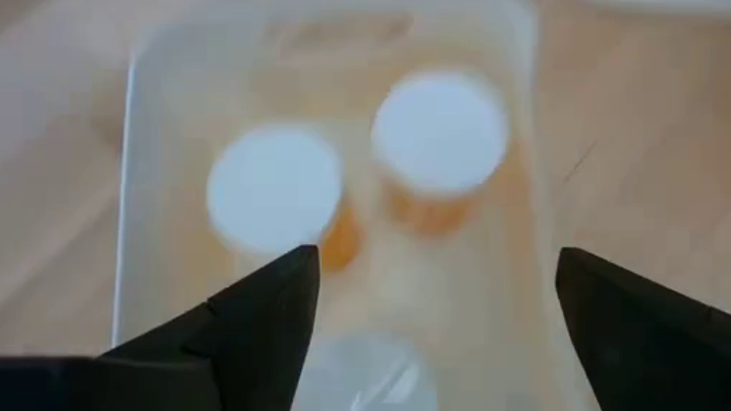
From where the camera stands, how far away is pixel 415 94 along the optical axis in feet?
0.50

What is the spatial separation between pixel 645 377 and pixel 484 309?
13.5 cm

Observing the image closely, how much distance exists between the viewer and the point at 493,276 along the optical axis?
20.7 centimetres

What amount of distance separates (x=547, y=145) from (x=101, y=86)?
23.1 centimetres

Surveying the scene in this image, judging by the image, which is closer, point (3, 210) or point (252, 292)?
point (252, 292)

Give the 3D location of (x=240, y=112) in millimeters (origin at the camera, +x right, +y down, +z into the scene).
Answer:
(-63, -47, 238)

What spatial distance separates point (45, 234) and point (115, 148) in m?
0.05

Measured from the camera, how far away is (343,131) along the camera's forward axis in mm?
231

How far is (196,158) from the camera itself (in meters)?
0.23

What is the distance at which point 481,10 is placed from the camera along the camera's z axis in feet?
0.80

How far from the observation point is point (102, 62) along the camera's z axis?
0.830 feet

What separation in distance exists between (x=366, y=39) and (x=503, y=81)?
7.5cm

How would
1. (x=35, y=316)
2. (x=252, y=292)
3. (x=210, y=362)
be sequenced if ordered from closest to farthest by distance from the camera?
(x=210, y=362) < (x=252, y=292) < (x=35, y=316)

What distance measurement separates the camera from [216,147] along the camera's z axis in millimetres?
234

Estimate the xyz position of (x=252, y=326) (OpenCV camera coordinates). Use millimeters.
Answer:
(-17, 19, 74)

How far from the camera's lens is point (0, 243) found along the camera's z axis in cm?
23.2

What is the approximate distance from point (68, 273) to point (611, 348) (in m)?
0.23

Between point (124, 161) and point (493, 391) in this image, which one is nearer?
point (493, 391)

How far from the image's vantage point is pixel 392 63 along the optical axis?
0.24 meters

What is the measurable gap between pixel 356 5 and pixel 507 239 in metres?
0.15

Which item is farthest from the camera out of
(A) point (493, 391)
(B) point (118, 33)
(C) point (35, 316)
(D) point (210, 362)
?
(B) point (118, 33)

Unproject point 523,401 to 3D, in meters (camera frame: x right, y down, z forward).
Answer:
(0.067, 0.082, 0.193)

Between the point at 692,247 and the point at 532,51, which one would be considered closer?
the point at 692,247
